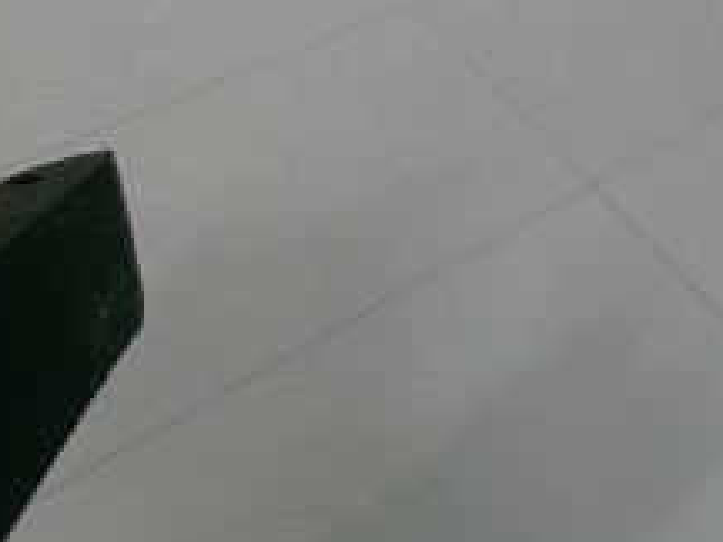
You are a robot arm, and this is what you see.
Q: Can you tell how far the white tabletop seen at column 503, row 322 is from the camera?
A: Approximately 17.6 cm.
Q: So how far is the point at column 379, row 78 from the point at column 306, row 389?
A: Approximately 10.2 cm.
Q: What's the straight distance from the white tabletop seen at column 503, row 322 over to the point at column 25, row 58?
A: Approximately 17.1 cm.
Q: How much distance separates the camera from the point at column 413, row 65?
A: Approximately 22.4 cm.
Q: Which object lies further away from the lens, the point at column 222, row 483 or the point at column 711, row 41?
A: The point at column 711, row 41.
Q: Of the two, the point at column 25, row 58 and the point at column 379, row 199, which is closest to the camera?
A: The point at column 379, row 199.
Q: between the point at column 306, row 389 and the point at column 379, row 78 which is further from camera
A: The point at column 379, row 78.
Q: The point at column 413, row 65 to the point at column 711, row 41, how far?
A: Approximately 9.8 cm.
